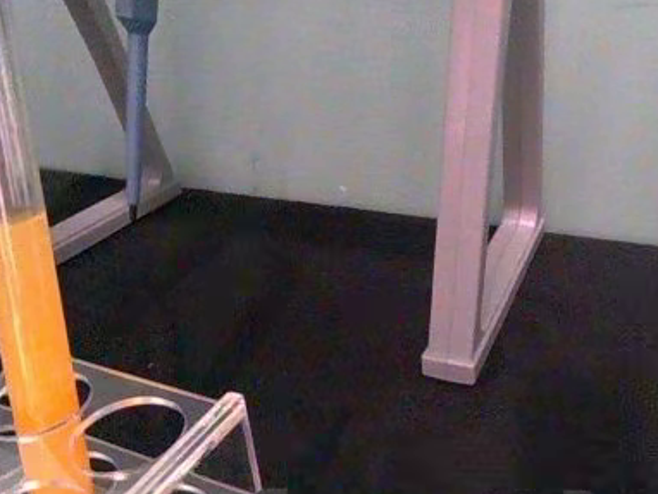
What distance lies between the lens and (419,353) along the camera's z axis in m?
0.33

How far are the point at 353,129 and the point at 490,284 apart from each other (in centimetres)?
17.1

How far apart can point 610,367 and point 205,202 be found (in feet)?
1.07

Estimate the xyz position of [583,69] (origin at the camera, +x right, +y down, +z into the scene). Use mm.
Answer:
(148, -103, 389)

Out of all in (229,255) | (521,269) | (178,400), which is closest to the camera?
(178,400)

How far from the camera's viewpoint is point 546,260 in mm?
396

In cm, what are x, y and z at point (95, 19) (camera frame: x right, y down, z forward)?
(-14.4, -14.1, 44.8)

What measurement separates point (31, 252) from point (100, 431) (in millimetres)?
126

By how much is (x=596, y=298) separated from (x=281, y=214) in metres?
0.23

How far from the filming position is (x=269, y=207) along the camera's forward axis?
506 mm

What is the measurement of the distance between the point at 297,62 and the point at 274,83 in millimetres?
24

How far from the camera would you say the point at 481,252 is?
28.5 centimetres

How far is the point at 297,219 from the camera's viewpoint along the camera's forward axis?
48.3cm

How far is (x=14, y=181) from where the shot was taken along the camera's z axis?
19.4 cm

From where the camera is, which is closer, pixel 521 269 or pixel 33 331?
pixel 33 331

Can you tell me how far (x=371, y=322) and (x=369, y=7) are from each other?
205 mm

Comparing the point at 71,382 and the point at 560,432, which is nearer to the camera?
the point at 71,382

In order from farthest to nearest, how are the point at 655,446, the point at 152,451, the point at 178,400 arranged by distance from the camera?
the point at 152,451, the point at 655,446, the point at 178,400

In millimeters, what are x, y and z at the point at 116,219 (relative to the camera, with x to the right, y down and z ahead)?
(-145, -18, 484)

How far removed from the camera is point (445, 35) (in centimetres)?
41.9

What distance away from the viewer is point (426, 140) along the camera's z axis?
45.3 centimetres

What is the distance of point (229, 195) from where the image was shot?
1.747 feet

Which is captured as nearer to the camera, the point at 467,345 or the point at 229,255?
the point at 467,345
